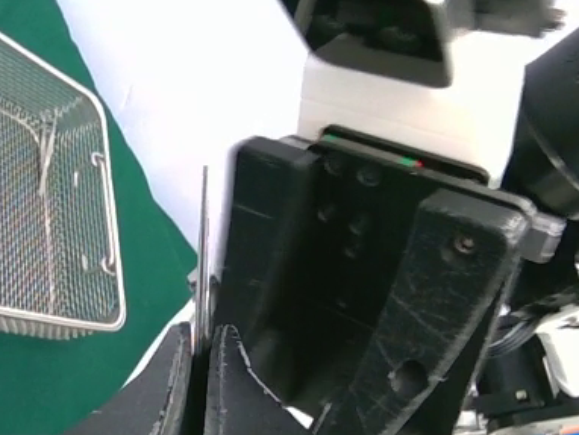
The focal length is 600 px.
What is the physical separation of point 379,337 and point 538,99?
103 millimetres

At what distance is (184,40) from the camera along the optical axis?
2.476 ft

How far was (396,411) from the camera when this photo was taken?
0.491 ft

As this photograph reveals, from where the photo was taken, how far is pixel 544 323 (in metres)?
0.272

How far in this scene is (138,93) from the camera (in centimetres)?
79.0

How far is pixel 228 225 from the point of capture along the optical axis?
16.9cm

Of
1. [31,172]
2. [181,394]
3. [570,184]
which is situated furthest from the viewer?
[31,172]

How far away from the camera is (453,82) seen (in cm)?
15.1

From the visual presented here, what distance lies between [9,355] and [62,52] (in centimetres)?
38.0

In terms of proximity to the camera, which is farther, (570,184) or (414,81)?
(570,184)

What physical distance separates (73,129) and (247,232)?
0.489 m

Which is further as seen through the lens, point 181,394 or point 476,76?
point 476,76

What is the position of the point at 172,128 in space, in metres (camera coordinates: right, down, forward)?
(-0.158, -0.119, 0.800)

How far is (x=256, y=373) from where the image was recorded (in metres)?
0.174

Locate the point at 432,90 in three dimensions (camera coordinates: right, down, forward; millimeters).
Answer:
(35, -31, 154)

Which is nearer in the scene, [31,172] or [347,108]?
[347,108]

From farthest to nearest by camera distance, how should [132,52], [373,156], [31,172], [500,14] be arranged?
[132,52], [31,172], [373,156], [500,14]

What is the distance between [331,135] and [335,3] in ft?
0.121

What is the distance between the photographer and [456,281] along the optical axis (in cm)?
14.1

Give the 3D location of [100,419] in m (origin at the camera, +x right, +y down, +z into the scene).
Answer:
(-0.028, 0.029, 0.083)

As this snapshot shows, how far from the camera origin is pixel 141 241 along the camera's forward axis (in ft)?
2.353

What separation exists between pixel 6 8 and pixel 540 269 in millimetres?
592

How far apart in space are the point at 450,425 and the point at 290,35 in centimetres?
63.0
